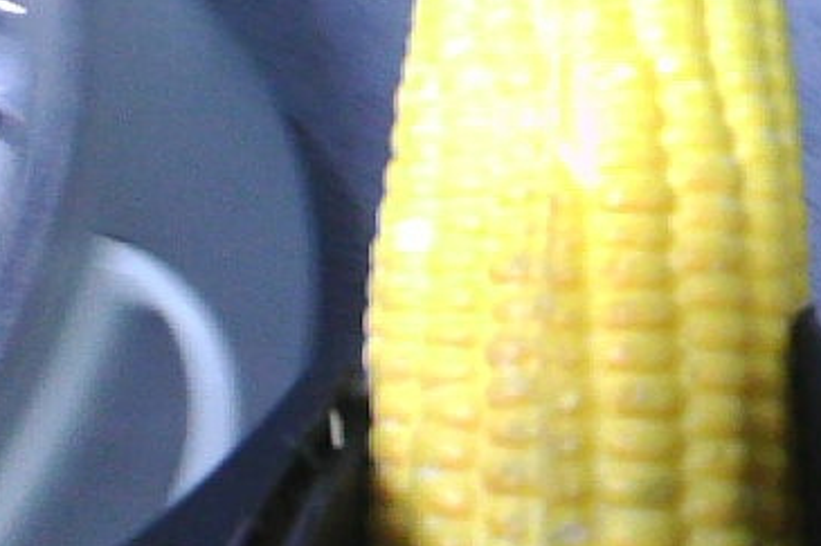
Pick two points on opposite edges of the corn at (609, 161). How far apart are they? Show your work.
Physical size ~ 3.9 cm
Opposite edges: (390, 161), (799, 161)
Size in pixels = 799 - 390 = 409 px
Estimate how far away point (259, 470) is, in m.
0.080
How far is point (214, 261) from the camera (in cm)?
21.4
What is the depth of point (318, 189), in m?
0.324
